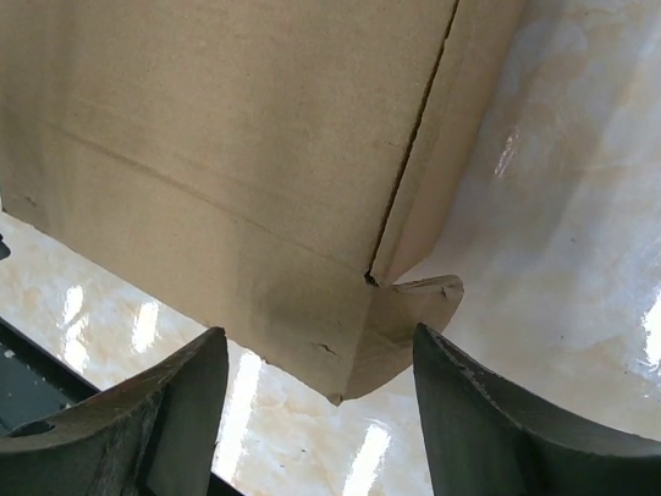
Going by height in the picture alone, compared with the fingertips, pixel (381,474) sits lower.
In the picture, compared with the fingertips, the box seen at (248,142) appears higher.
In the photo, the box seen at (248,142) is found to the left of the gripper.
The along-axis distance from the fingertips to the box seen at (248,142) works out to 3.5 centimeters.
